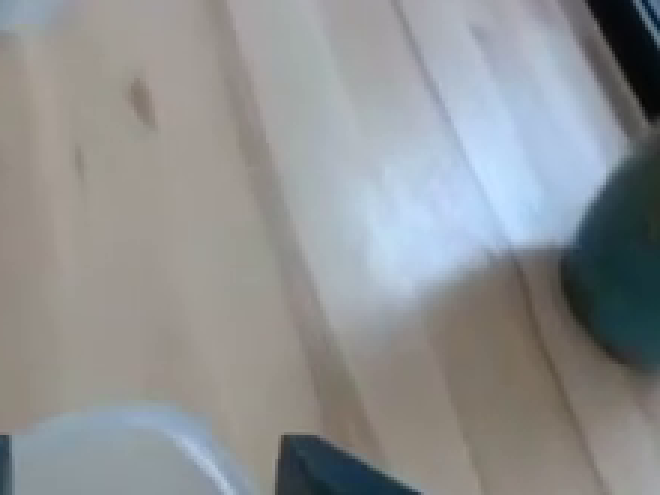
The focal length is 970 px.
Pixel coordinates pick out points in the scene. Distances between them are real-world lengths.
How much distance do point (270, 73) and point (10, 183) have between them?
0.126 metres

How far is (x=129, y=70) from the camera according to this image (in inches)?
12.70

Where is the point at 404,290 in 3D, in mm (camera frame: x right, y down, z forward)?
(23, 15, 341)

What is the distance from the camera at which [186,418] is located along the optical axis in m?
0.260

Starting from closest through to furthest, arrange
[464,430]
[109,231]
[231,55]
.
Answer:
1. [109,231]
2. [464,430]
3. [231,55]

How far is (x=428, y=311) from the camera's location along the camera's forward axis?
342 millimetres

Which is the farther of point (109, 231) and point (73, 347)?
point (109, 231)

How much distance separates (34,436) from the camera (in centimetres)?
22.9

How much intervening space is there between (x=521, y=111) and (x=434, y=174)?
0.078 meters

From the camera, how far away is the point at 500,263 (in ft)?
1.242

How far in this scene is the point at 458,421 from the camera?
32.0 centimetres

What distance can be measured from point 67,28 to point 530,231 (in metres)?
0.191

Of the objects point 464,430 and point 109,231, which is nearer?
point 109,231

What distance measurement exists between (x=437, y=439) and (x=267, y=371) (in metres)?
0.060

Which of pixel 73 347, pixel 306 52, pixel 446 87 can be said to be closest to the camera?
pixel 73 347

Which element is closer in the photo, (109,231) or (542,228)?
(109,231)

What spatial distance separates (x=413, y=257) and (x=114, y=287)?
0.394 ft

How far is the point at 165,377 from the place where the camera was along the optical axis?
0.864 ft

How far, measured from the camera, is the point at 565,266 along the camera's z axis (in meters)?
0.392

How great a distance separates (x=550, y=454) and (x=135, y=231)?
0.504 feet

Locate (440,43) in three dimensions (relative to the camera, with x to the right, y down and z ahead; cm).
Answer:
(4.2, -8.5, 44.2)

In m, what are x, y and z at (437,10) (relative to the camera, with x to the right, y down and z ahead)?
(0.042, -0.101, 0.454)

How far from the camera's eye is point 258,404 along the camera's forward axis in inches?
10.92
